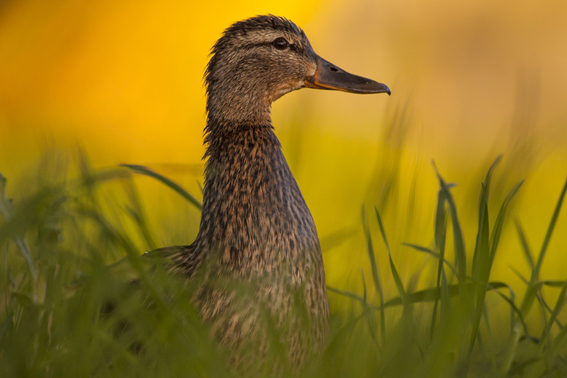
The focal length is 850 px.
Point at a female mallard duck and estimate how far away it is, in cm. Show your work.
Position in the image: (259, 201)
Edges: (251, 371), (264, 15)
Apparent span = sqrt((264 - 251)**2 + (371 - 15)**2) = 356 px
True span ~ 23.0 cm
Depth = focal length * true span / apparent span = 850 * 23.0 / 356 = 54.9 cm
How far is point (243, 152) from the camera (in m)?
0.574
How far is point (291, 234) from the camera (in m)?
0.539
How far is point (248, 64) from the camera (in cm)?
63.8
